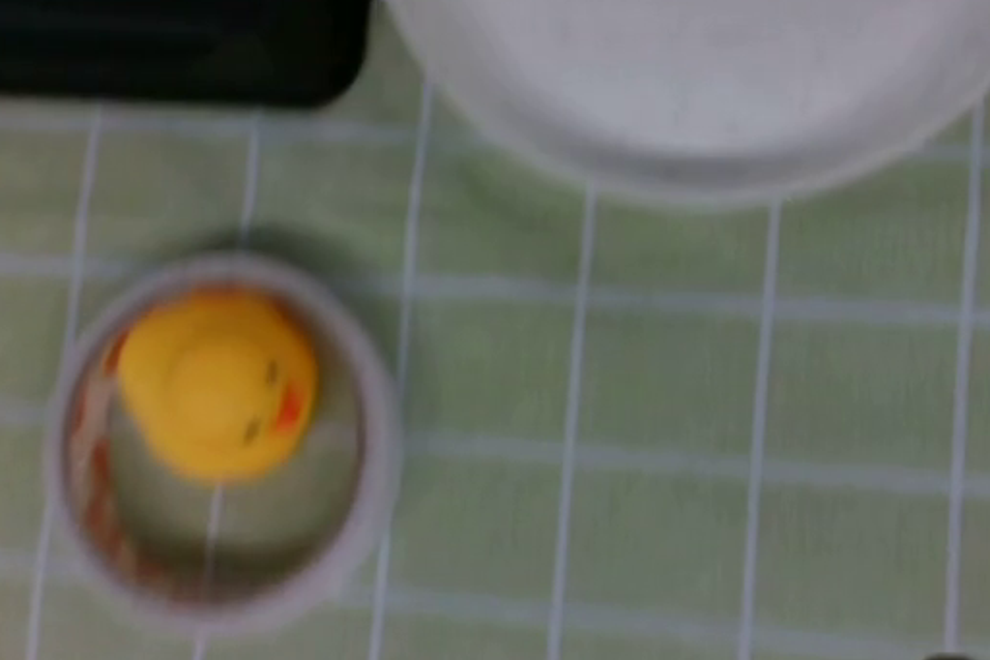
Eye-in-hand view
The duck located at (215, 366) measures 51 mm across.
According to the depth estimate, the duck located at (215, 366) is 281 mm from the camera.
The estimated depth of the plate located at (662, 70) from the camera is 312 mm.
